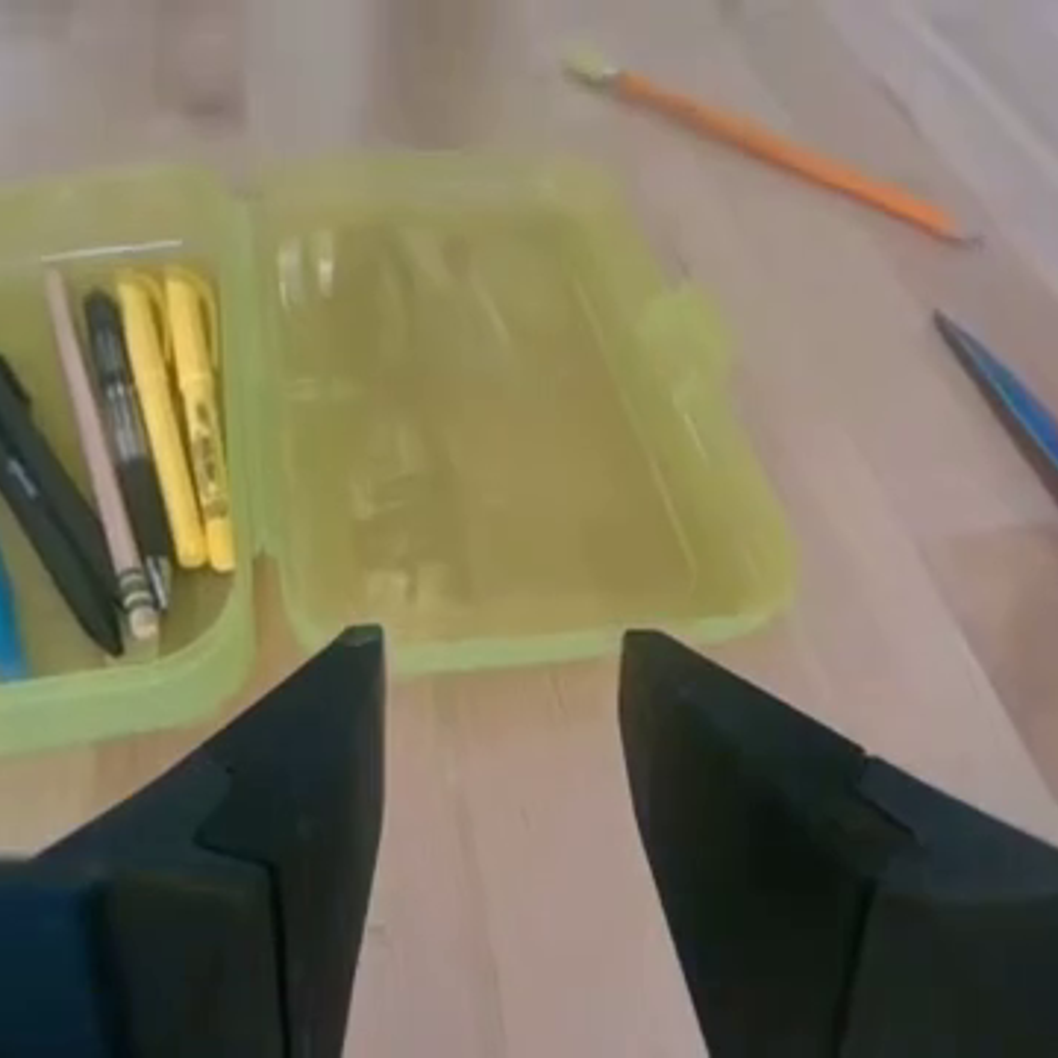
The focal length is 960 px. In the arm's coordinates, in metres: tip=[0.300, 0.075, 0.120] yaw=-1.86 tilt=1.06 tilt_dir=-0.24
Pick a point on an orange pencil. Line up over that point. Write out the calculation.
Orange pencil: pixel (768, 154)
Where the gripper would land: (510, 989)
Error right in the picture ≈ 0.126 m
Error up in the picture ≈ 0.315 m
Picture right, in the arm's axes = (cos(yaw), sin(yaw)) = (cos(-1.86), sin(-1.86)) = (-0.285, -0.958)
Picture up, in the arm's axes = (-sin(yaw), cos(yaw)) = (0.958, -0.285)
Move = error right * picture right + error up * picture up = 0.126 * (-0.285, -0.958) + 0.315 * (0.958, -0.285) = (0.266, -0.210) m
Goal = tip + move = (0.300, 0.075) + (0.266, -0.210) = (0.566, -0.135) m
Distance to move = sqrt(0.266^2 + (-0.210)^2) = 0.339 m
Already lined up (within 0.02 m)? 0.339 >= 0.02, so no
